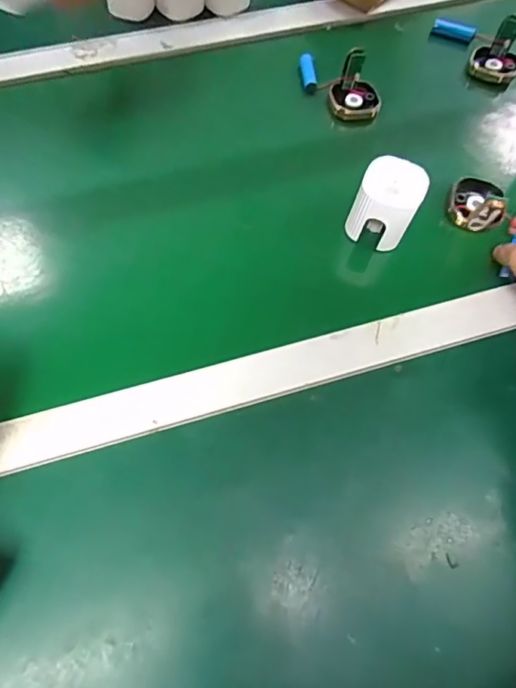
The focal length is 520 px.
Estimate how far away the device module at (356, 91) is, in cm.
57.6
